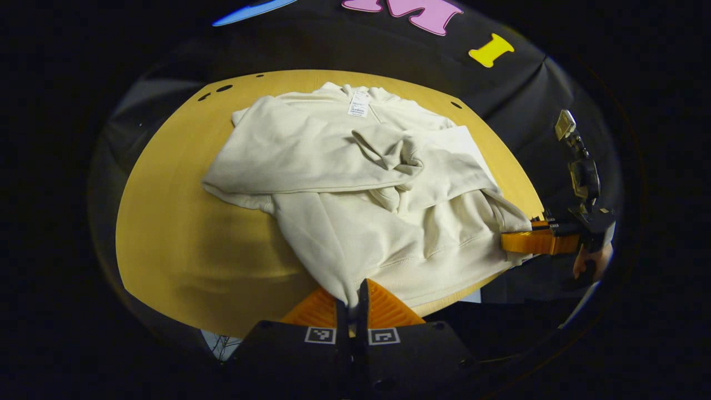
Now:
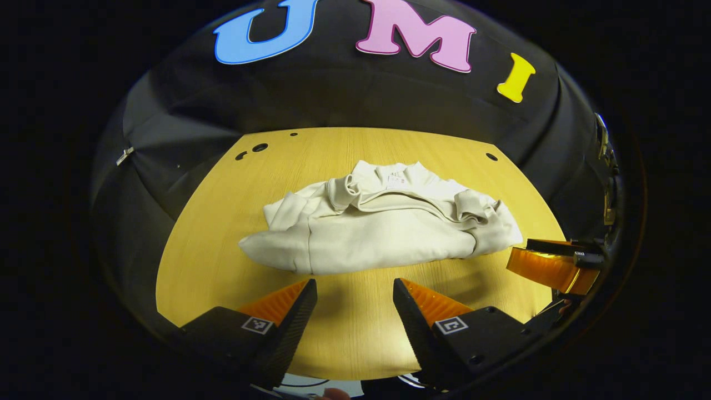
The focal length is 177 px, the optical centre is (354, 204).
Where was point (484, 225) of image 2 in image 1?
moved
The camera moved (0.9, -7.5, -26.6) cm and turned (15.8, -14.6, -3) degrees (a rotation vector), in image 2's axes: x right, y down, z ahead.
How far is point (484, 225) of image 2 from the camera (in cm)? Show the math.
Same point in image 1: it moved, so can't triangulate
Depth: about 24.7 cm
